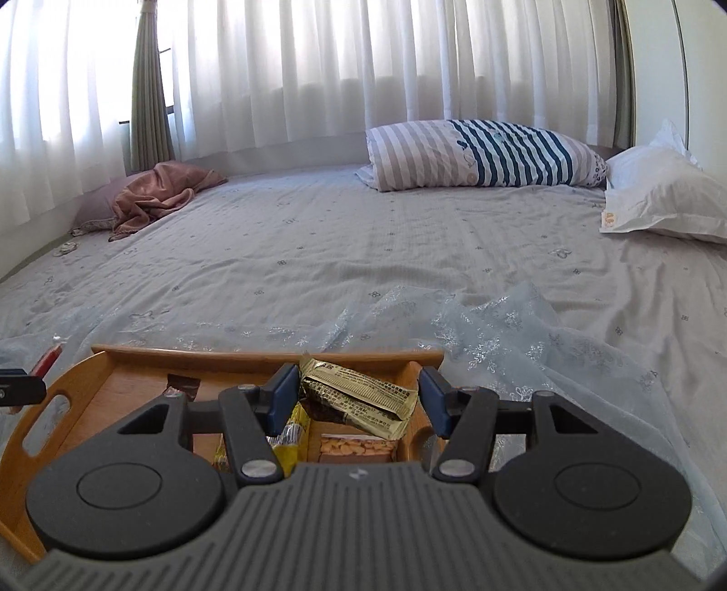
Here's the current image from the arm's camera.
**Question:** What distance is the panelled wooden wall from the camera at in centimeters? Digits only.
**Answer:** not in this picture

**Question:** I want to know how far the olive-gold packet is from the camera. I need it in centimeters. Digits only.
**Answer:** 13

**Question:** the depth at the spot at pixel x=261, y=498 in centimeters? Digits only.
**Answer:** 5

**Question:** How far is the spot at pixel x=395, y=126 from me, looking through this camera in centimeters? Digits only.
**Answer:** 112

